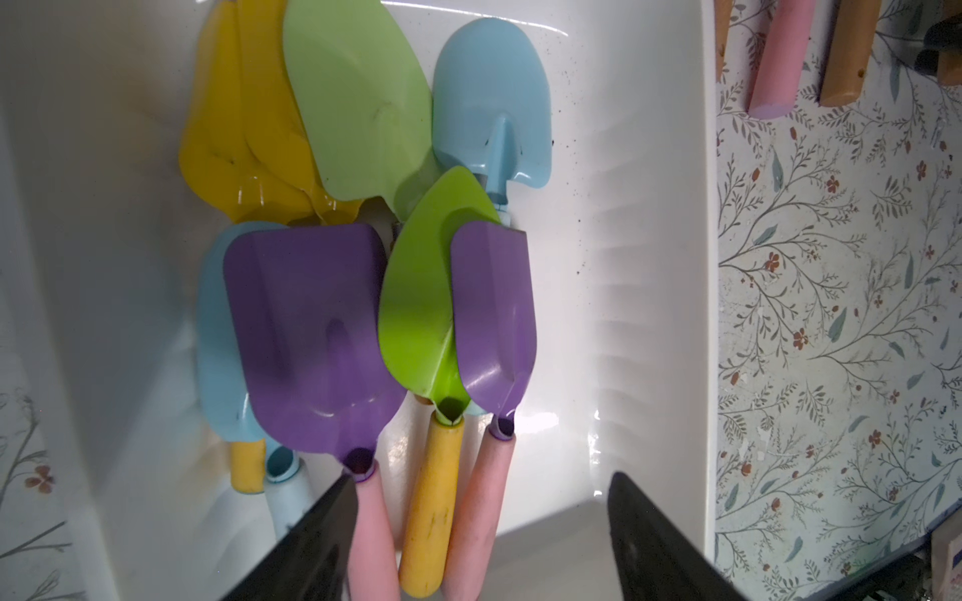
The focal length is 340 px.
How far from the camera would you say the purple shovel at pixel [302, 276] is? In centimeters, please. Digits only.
13.2

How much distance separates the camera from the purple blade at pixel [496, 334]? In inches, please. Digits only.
6.1

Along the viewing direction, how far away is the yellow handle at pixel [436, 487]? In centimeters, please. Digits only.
16.2

